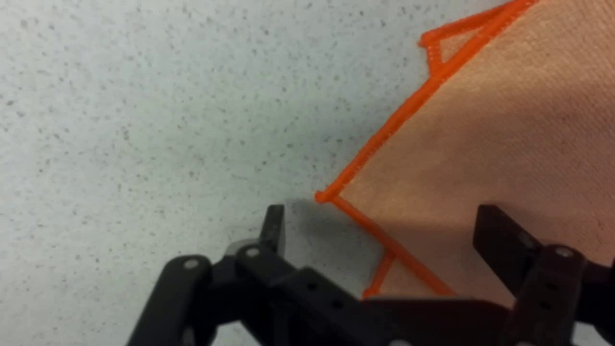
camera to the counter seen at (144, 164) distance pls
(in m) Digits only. 0.167
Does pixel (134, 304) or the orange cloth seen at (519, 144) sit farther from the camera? pixel (134, 304)
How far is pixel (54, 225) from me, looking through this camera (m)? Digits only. 0.179
